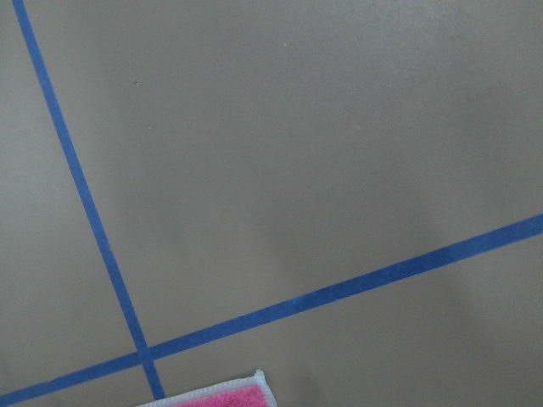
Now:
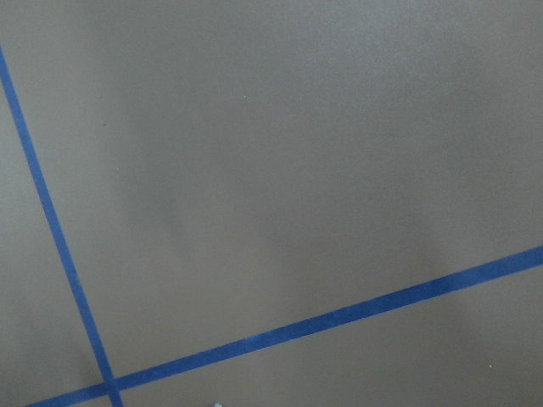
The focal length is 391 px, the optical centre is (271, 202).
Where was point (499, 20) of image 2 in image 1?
out of view
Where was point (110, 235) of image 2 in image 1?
[141, 199]
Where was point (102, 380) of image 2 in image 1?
[135, 349]
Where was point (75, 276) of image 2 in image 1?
[105, 244]
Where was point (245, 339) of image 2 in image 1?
[286, 301]
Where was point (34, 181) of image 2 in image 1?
[60, 148]
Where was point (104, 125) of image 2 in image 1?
[132, 86]
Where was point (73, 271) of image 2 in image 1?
[103, 239]
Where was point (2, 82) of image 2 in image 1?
[25, 48]
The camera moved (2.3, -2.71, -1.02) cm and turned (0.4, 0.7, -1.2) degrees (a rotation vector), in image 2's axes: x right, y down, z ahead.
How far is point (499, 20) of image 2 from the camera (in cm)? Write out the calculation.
In image 1: out of view, so can't triangulate
Depth ≈ 22.2 cm
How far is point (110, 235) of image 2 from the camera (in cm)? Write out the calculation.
In image 1: (141, 199)
Lens distortion: small
With the camera's turn undone = (141, 199) rotated by (-0.4, -0.7, 1.2) degrees = (136, 199)
Parallax in y = 199 - 235 = -36 px
Pixels from centre = 199 - 202 = -3 px
Depth = (focal length · move down - pixels from centre · move ahead) / parallax = (391 · (-2.71) - (-3) · (-1.02)) / (-36) = (-1059.61 - 3.06) / (-36) = -1062.67 / (-36) = 29.5 cm
